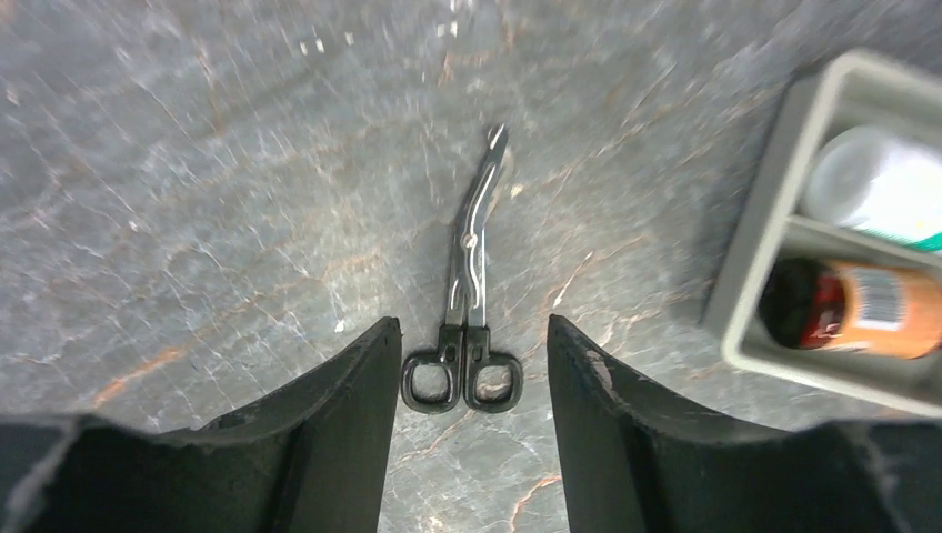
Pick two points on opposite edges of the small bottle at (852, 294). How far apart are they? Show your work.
Real size ≈ 3.9 cm
Opposite edges: (848, 350), (855, 263)
Apparent size = √((855 − 848)² + (350 − 263)²) = 87 px
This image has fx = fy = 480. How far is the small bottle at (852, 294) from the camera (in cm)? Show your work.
Distance = focal length × real size / apparent size = 480 × 3.9 / 87 = 21.5 cm
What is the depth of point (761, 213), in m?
0.223
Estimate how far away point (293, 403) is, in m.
0.083
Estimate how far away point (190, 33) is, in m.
0.210
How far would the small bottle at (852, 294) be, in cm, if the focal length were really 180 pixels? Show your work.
Distance = focal length × real size / apparent size = 180 × 3.9 / 87 = 8.1 cm
